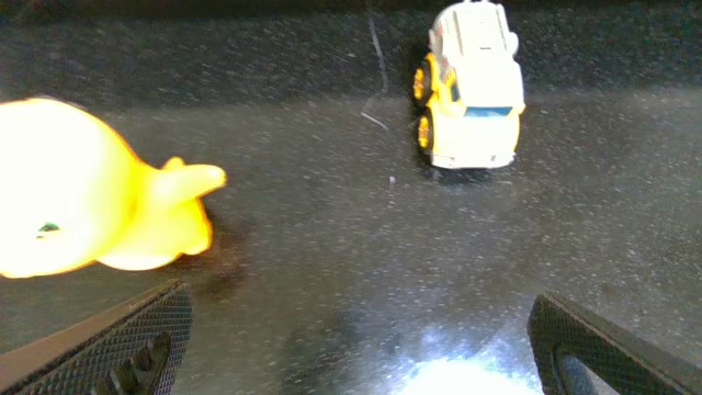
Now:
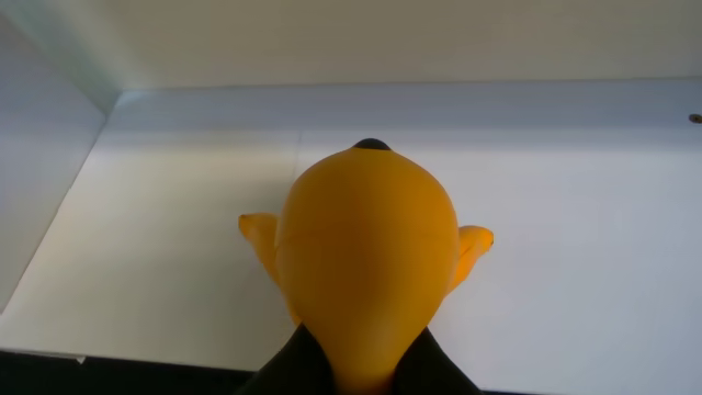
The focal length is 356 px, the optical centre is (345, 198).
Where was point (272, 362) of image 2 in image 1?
on the gripper
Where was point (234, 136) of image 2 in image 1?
out of view
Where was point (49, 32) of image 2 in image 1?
out of view
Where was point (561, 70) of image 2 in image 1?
out of view
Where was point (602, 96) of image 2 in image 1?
out of view
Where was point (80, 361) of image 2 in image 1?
out of view
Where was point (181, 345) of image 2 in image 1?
out of view
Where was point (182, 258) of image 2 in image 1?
out of view
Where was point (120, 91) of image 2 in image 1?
out of view
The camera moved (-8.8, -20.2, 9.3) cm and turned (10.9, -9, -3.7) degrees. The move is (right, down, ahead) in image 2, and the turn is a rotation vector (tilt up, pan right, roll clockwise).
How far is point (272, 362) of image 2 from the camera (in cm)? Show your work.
Match in image 1: it moves with the camera, so can't triangulate
Estimated depth ≈ 6.6 cm
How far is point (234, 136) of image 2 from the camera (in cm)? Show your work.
Match in image 1: out of view, so can't triangulate
Estimated depth ≈ 25.9 cm
